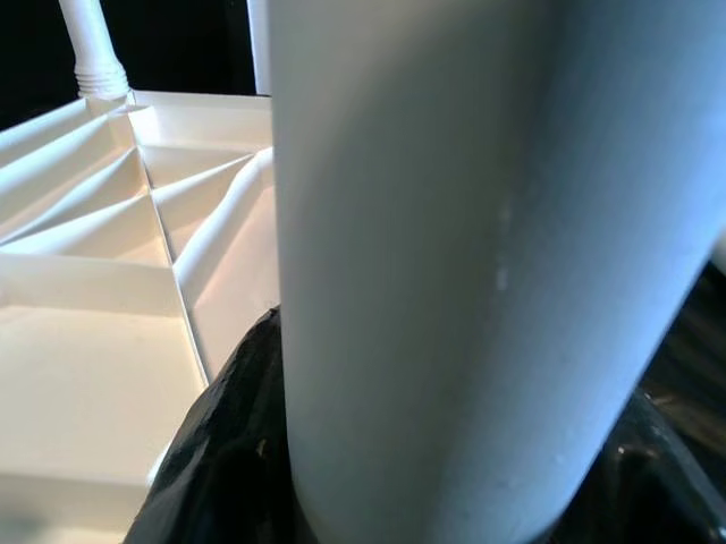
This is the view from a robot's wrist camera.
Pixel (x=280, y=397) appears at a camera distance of 6 cm.
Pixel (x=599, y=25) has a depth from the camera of 4 cm.
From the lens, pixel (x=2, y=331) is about 23 cm away.
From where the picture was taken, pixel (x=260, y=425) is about 6 cm away.
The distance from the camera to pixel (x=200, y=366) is 21 cm.
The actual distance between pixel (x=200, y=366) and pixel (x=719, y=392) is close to 26 cm.
